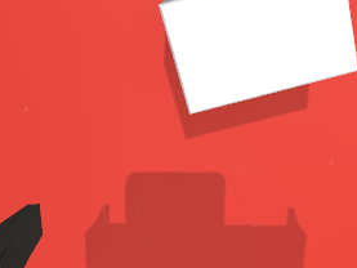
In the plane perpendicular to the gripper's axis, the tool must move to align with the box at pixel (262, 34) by 1.9 cm right and 4.7 cm up.
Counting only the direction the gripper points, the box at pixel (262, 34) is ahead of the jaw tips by 5.6 cm.
